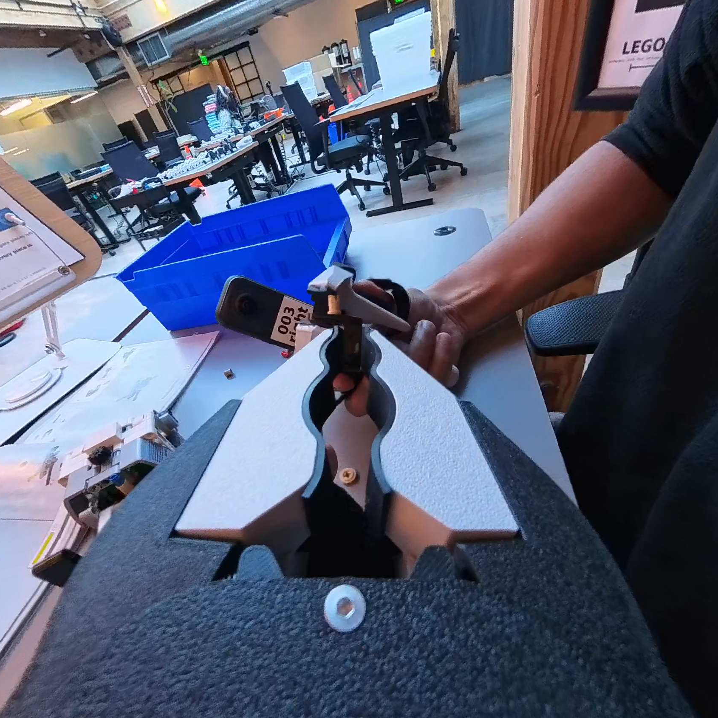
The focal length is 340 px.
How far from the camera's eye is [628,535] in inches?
7.57

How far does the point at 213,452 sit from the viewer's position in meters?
0.08

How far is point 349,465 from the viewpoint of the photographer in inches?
10.46

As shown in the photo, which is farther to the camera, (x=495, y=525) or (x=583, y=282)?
(x=583, y=282)

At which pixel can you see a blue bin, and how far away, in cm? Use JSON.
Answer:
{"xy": [252, 263], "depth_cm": 42.7}

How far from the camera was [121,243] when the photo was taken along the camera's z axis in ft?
15.16

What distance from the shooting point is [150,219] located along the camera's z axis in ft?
11.66

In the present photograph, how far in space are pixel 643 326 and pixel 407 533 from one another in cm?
21.3

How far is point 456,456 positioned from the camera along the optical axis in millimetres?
79

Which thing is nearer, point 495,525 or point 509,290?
point 495,525

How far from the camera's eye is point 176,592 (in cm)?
5.3

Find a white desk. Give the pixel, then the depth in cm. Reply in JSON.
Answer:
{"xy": [429, 245], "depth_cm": 52.8}

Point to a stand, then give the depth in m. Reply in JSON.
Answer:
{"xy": [1, 250], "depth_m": 0.406}

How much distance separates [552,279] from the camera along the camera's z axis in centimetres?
31.7

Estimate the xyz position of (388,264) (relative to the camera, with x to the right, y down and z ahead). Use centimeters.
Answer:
(4.3, -13.8, 51.3)

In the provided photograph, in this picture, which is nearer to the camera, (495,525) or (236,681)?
(236,681)

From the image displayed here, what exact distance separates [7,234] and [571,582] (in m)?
0.62

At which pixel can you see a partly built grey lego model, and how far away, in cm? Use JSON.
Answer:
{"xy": [120, 462], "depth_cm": 23.7}

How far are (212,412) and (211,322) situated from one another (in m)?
0.20

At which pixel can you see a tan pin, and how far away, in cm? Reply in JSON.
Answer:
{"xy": [332, 303], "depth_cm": 14.7}

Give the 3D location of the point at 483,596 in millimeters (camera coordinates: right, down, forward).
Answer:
(19, 36, 51)

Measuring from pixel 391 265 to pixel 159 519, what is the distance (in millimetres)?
485
